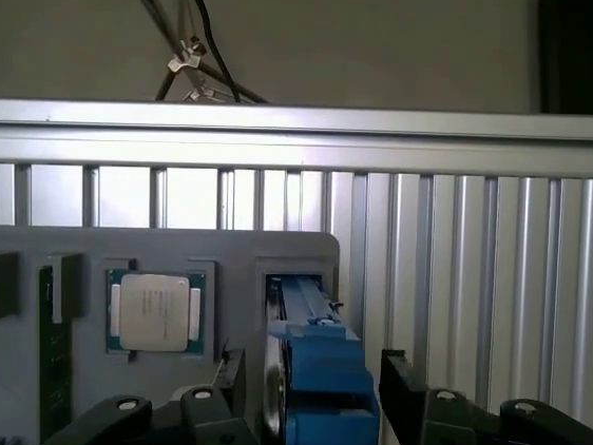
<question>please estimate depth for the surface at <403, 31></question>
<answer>946mm</answer>
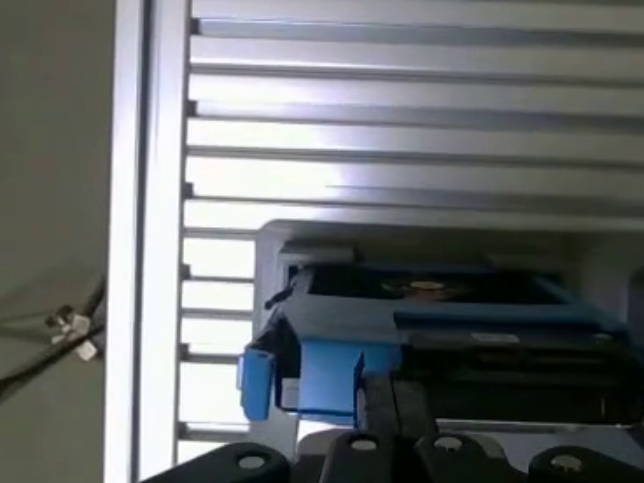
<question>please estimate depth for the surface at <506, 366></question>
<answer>182mm</answer>
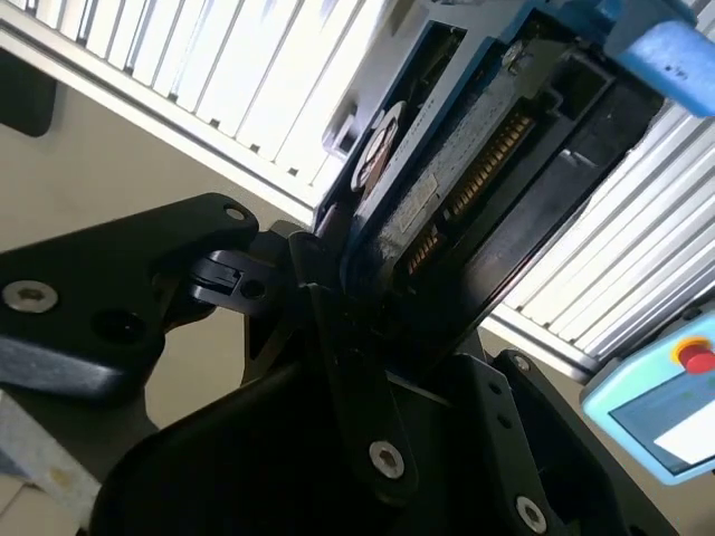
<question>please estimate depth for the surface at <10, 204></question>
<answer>1359mm</answer>
